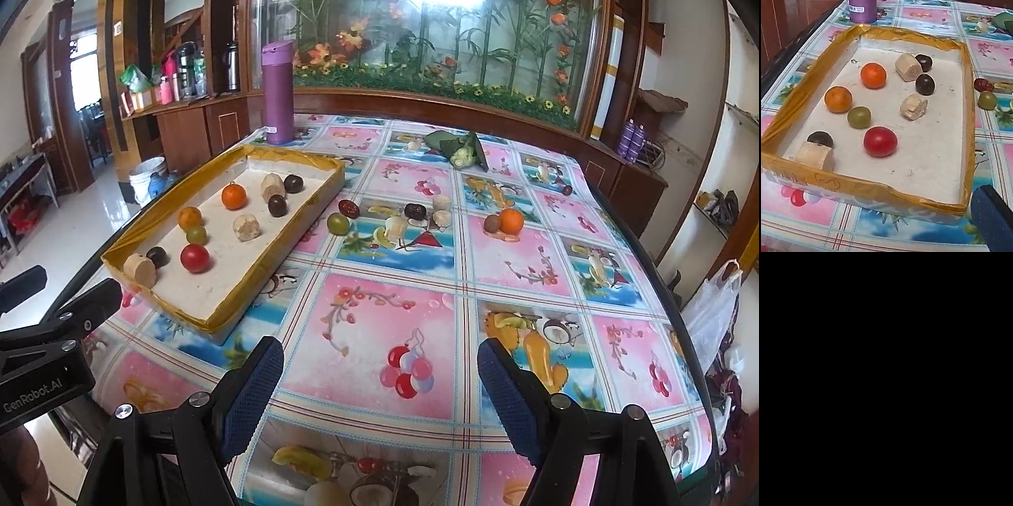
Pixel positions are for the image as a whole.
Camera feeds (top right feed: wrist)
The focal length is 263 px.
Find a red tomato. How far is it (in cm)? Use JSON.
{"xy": [879, 141], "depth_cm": 24.8}
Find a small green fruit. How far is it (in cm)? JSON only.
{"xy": [858, 116], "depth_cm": 28.4}
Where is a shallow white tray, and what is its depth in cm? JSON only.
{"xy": [934, 159], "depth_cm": 25.5}
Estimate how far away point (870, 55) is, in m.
0.418
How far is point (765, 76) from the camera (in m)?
0.384
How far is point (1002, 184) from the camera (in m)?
0.225
